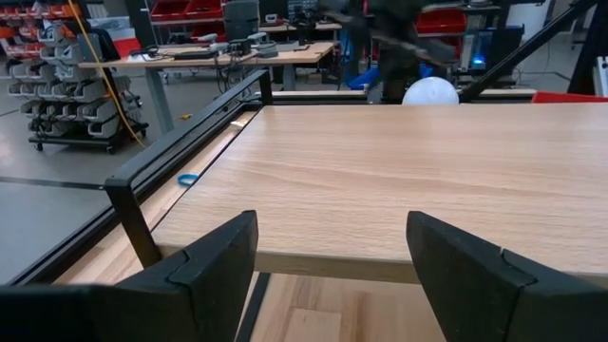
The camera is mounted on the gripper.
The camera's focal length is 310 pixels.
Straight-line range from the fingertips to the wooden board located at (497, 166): 13 centimetres.
